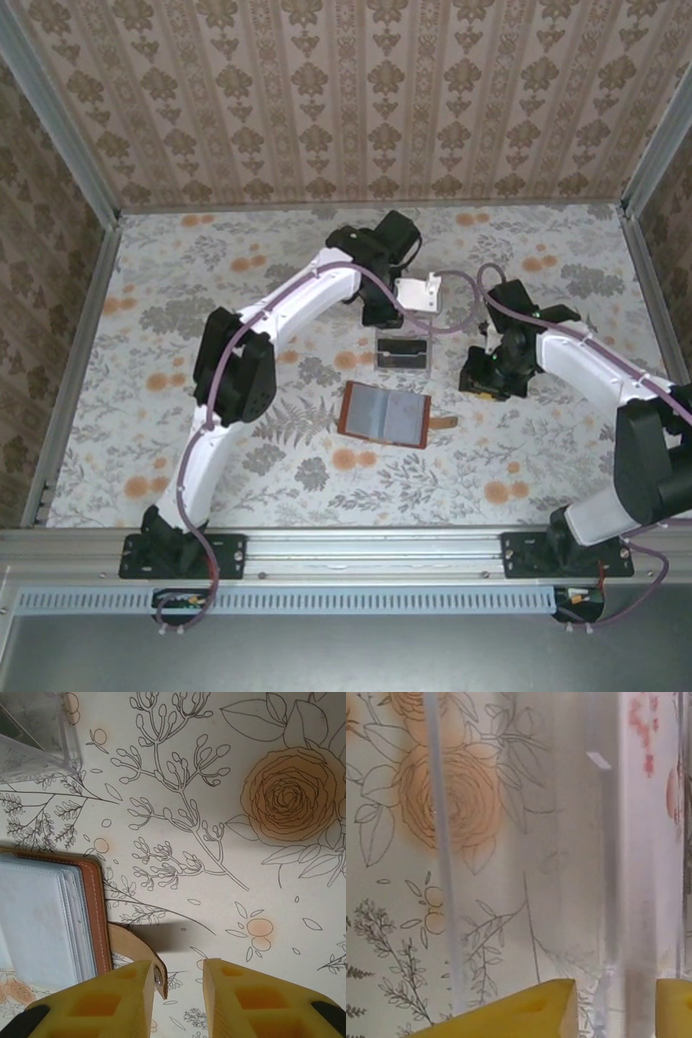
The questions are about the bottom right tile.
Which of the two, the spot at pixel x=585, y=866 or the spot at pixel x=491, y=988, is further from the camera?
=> the spot at pixel x=491, y=988
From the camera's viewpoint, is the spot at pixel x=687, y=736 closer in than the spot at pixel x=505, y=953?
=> yes
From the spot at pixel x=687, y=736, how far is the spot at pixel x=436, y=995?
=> 13.8 centimeters
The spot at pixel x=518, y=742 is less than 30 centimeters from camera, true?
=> yes
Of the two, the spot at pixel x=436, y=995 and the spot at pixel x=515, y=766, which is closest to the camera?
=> the spot at pixel x=515, y=766
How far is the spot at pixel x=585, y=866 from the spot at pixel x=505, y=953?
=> 4.7 centimeters
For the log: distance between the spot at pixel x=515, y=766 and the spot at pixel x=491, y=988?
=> 8.6 centimeters
